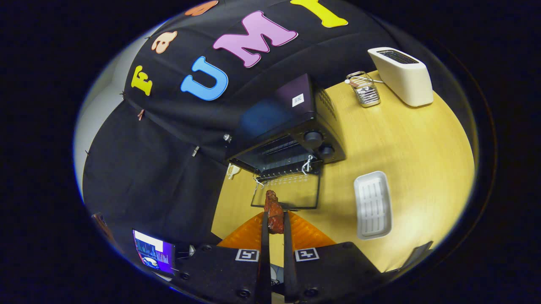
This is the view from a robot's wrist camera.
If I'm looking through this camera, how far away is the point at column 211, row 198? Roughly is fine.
102 cm
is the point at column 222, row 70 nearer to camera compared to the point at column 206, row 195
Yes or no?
Yes
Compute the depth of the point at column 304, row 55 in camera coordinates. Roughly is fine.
46 cm
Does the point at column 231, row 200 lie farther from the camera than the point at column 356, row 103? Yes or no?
Yes
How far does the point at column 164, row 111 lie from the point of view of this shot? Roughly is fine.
82 cm
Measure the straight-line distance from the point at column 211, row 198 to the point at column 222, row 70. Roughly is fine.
106 cm
